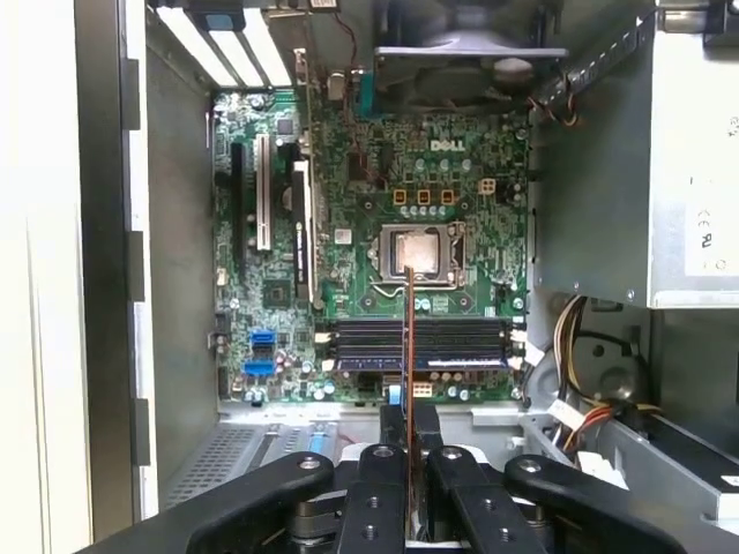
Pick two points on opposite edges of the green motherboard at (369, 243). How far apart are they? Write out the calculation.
Real size: about 24.4 cm
Opposite edges: (215, 243), (526, 245)
Size in pixels = sqrt((526 - 215)^2 + (245 - 243)^2) = 311 px
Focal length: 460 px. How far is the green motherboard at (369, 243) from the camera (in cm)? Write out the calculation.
Distance = focal length * real size / size in pixels = 460 * 24.4 / 311 = 36.1 cm
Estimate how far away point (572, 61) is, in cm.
27.6
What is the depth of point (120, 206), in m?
0.202
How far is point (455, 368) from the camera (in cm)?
34.0
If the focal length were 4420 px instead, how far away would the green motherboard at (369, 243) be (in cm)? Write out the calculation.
Distance = focal length * real size / size in pixels = 4420 * 24.4 / 311 = 346.8 cm
